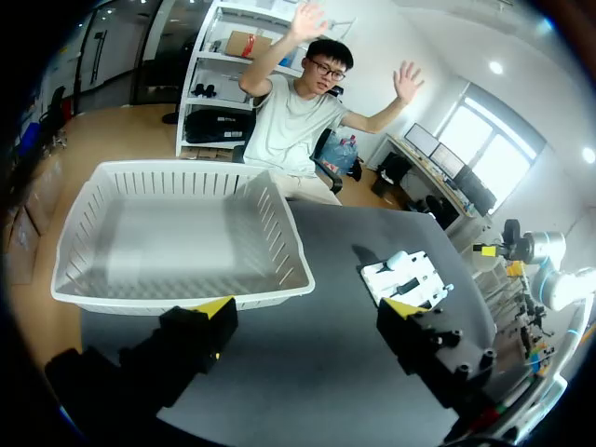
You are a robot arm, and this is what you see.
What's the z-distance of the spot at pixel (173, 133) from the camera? approx. 1.668 m
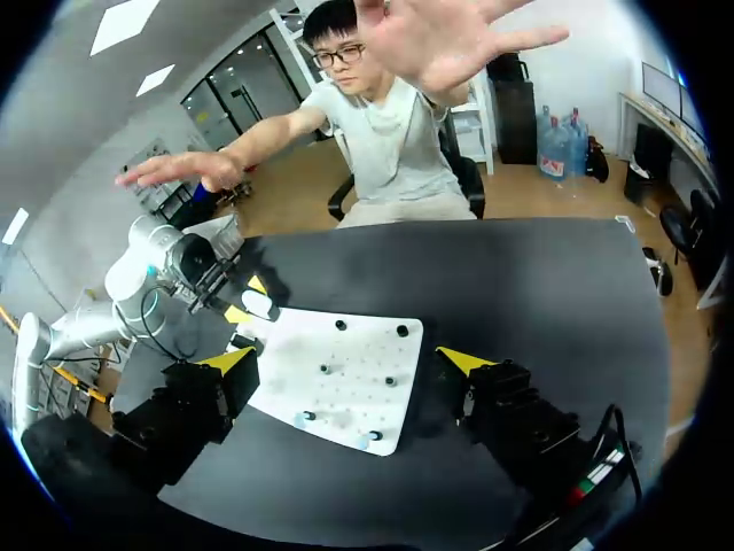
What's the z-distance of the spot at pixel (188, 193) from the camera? approx. 3.405 m
